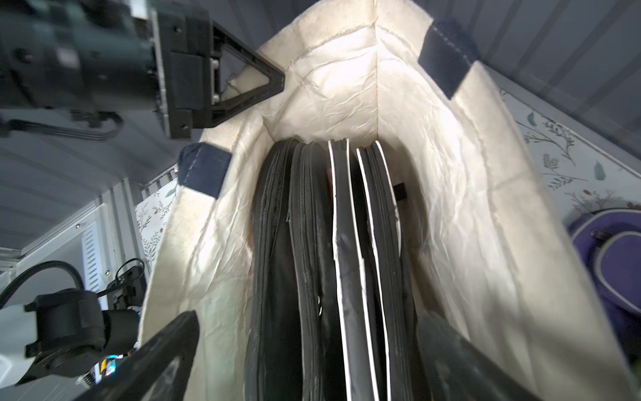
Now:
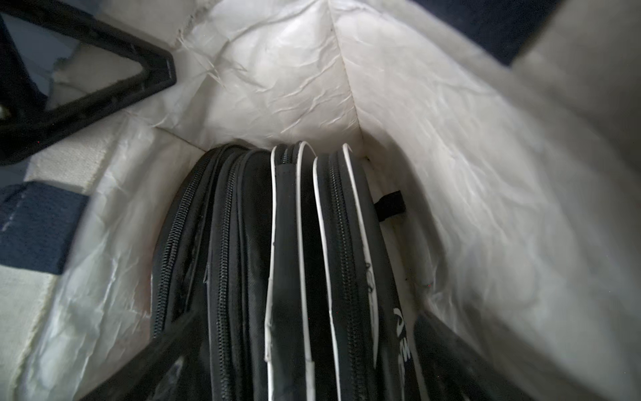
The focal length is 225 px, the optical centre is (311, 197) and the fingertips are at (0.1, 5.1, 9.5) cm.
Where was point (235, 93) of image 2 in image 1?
[307, 100]
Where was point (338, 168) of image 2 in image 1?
[378, 152]
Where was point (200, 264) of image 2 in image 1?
[283, 210]
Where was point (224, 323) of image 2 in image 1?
[305, 242]
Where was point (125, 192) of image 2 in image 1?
[246, 155]
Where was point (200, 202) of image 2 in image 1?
[280, 172]
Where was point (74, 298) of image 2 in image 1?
[219, 217]
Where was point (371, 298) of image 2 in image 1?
[397, 224]
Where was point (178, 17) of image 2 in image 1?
[292, 54]
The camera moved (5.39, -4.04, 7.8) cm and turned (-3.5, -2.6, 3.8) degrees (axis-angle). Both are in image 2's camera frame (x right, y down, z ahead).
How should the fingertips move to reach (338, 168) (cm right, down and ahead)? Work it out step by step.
Same point in image 1: (378, 152)
Lens distortion: small
With the camera's turn undone = (378, 152) rotated by (3.5, 2.6, -3.8) degrees = (387, 132)
Disparity in x = 387 - 338 = 49 px
Pixels from centre = 387 - 311 = 76 px
Depth = (focal length * move right - pixels from centre * move ahead) / disparity = (225 * 5.39 - 76 * 7.8) / 49 = (1212.75 - 592.8) / 49 = 619.95 / 49 = 12.7 cm
Right of the camera = (x - centre x) * depth / focal length = (338 - 311) * 12.7 / 225 = 1.5 cm
Down from the camera = (y - centre y) * depth / focal length = (168 - 197) * 12.7 / 225 = -1.6 cm
From the fingertips = (right, down, depth) - fingertips = (1.5, -1.6, 12.7) - (0.1, 5.1, 9.5) = (1.4, -6.7, 3.2) cm
Between the fingers? no
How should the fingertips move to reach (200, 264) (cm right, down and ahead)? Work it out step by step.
Same point in image 1: (283, 210)
Lens distortion: small
With the camera's turn undone = (283, 210) rotated by (3.5, 2.6, -3.8) degrees = (294, 198)
Disparity in x = 294 - 200 = 94 px
Pixels from centre = 294 - 311 = -17 px
Depth = (focal length * move right - pixels from centre * move ahead) / disparity = (225 * 5.39 - (-17) * 7.8) / 94 = (1212.75 - (-132.6)) / 94 = 1345.35 / 94 = 14.3 cm
Right of the camera: about -7.1 cm
Down from the camera: about 4.0 cm
From the fingertips = (right, down, depth) - fingertips = (-7.1, 4.0, 14.3) - (0.1, 5.1, 9.5) = (-7.2, -1.1, 4.8) cm
Between the fingers? no
